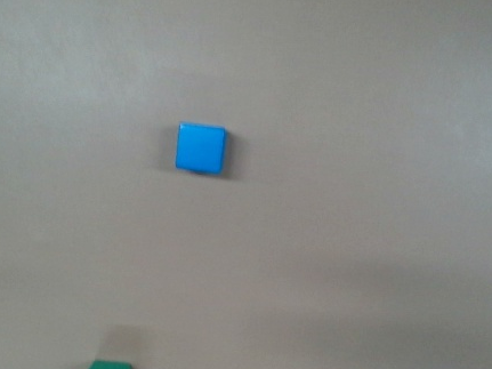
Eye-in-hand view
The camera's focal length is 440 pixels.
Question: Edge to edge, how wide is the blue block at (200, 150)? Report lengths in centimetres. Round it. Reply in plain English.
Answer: 5 cm or so.

